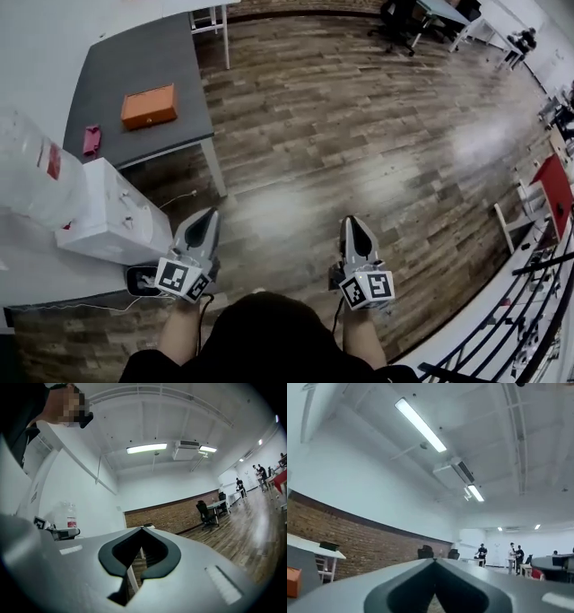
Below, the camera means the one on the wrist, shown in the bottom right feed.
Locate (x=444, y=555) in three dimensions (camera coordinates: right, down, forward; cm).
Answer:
(46.7, 196.1, 394.8)

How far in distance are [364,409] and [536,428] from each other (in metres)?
3.25

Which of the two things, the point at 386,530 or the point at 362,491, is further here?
the point at 386,530

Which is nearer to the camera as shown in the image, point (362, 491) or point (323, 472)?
point (323, 472)

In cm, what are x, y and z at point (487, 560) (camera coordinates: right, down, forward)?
(240.9, 263.9, 451.7)

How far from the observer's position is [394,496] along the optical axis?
106.24 inches

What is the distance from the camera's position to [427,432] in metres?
1.76

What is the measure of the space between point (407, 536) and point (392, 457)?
6.194ft

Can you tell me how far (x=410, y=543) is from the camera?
2.95 meters

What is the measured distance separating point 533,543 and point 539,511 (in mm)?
1649

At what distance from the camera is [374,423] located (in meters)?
2.03

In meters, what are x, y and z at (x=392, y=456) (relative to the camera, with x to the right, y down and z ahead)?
(-0.880, -0.967, 2.698)

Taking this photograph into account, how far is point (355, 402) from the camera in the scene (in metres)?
1.59

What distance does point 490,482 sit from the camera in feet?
11.25

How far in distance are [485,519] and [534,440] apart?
9.344 feet

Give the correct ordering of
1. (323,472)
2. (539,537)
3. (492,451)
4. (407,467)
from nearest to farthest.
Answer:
(323,472) < (492,451) < (407,467) < (539,537)

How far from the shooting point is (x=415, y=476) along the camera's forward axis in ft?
10.79

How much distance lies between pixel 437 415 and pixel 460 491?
237.6 centimetres

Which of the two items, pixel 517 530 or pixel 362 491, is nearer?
pixel 362 491

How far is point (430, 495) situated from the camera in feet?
12.18

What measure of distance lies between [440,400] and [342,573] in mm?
3342

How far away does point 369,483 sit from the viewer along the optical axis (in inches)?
88.85

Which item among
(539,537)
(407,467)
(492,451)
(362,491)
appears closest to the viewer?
(362,491)
